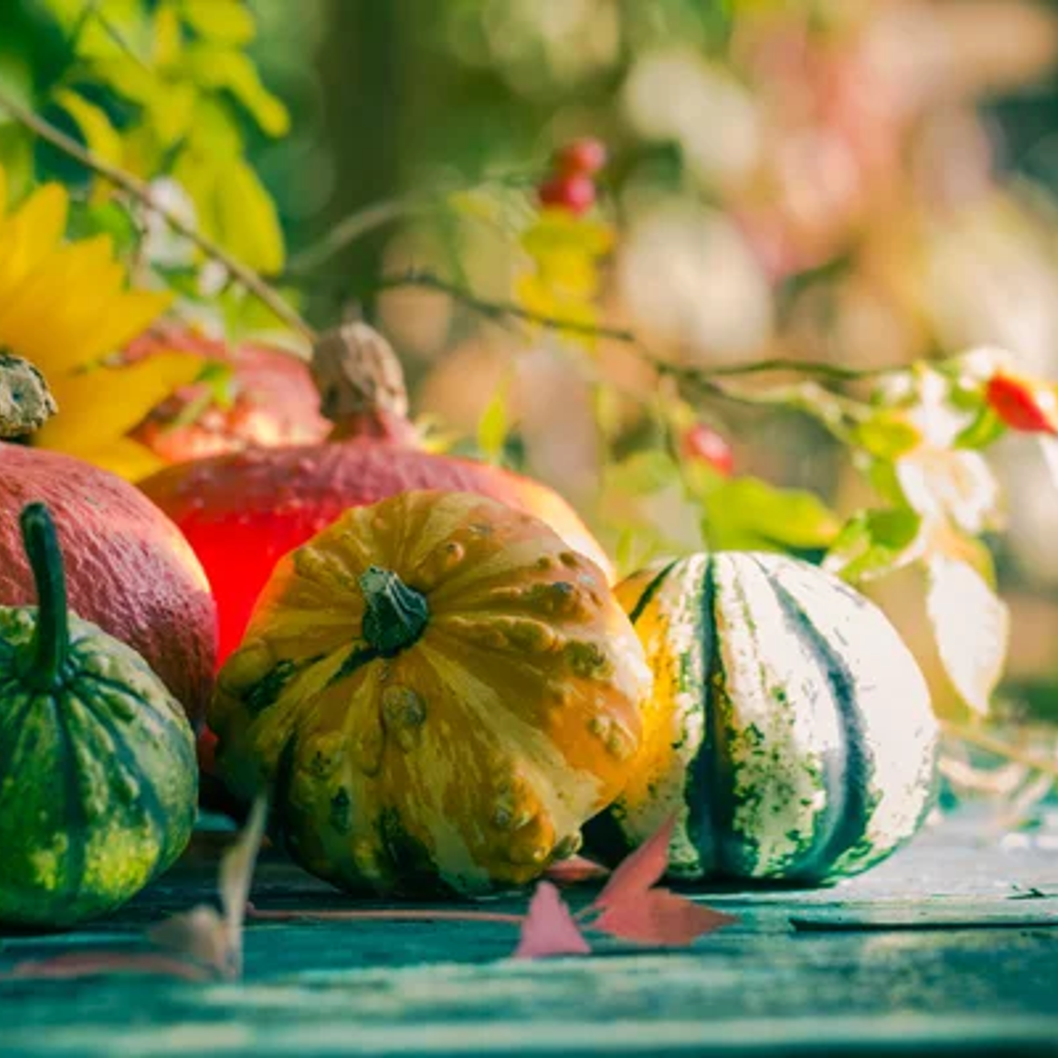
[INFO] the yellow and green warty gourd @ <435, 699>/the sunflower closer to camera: the yellow and green warty gourd
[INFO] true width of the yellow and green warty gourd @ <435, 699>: 10.3 cm
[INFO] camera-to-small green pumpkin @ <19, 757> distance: 61.9 cm
